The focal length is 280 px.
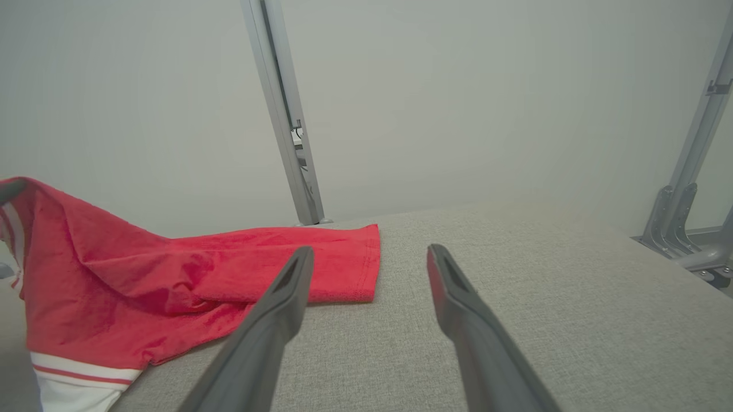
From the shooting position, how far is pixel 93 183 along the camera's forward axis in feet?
2.23

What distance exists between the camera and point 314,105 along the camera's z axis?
24.90 inches

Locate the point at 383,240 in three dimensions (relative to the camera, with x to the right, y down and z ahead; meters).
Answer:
(0.025, 0.048, 0.377)

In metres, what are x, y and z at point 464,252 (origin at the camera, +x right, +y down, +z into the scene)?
(0.116, 0.056, 0.328)

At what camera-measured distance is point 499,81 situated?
605 mm

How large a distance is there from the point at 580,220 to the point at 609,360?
23.8 cm

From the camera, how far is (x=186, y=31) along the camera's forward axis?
0.56 meters

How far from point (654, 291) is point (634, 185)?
2.120ft

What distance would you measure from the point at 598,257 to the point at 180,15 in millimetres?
791

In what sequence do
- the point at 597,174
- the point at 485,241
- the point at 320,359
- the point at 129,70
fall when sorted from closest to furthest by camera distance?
the point at 320,359 → the point at 485,241 → the point at 129,70 → the point at 597,174

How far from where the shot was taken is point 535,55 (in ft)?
1.91

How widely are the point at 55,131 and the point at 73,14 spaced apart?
26.6cm

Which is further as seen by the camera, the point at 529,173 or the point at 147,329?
the point at 529,173

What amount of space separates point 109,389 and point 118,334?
46 mm

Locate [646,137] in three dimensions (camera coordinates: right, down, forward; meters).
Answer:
(0.673, -0.161, 0.645)

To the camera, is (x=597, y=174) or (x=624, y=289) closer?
(x=624, y=289)

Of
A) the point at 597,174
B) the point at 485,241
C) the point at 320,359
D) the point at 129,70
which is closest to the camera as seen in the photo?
the point at 320,359

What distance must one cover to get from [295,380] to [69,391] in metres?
0.18

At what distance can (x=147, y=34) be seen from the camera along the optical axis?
1.813 ft

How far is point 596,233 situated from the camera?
339 millimetres

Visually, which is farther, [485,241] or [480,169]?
[480,169]

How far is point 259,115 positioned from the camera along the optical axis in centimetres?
63.2

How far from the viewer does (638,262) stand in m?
0.28
